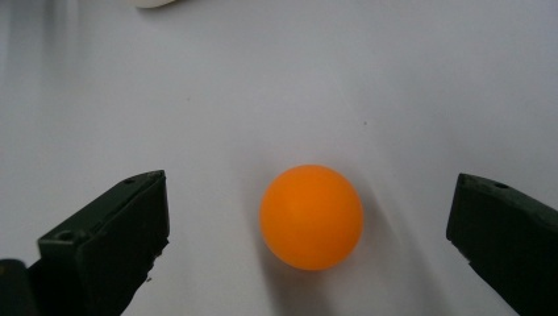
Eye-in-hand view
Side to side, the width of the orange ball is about 0.04 metres.
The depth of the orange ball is 0.10 metres.
